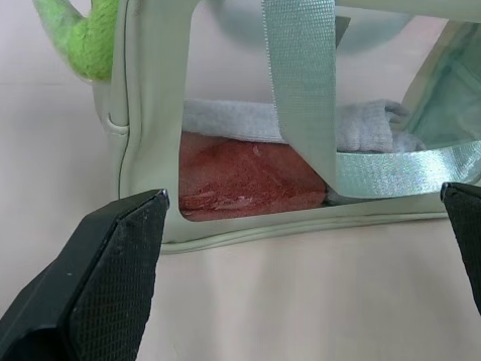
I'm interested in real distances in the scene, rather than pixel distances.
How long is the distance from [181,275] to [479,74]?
20.3 cm

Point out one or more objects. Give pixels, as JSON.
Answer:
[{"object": "green plush keychain", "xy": [85, 13]}]

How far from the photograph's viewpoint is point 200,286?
19.0cm

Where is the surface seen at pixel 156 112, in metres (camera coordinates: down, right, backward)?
(-0.027, -0.032, -0.157)

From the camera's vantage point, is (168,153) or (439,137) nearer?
(168,153)

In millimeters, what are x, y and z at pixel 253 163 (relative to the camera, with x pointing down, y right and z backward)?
(-10, 8, -236)

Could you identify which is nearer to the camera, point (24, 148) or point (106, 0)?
point (106, 0)

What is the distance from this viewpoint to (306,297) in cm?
19.7

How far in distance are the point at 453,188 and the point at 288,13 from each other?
8.1cm

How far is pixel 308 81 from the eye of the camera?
0.497ft

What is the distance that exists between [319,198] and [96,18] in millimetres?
153

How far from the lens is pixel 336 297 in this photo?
20.1 cm

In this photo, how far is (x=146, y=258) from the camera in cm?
8.6

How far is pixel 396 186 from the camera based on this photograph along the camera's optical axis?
209 millimetres

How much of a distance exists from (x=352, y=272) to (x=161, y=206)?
150mm

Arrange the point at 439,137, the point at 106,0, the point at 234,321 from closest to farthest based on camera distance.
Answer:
the point at 106,0 → the point at 234,321 → the point at 439,137

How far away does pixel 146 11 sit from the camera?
0.128 meters

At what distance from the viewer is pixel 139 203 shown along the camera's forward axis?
8.7 cm
